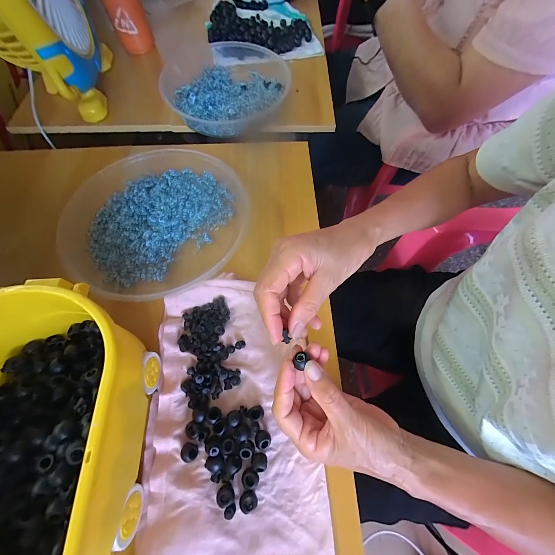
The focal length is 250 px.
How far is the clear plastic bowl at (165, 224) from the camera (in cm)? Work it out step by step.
Edge pixels: (58, 223), (247, 223)
True size ~ 25.5 cm
Size in the image = 247 - 58 = 189 px
Distance = focal length * true size / size in the image = 250 * 25.5 / 189 = 33.7 cm
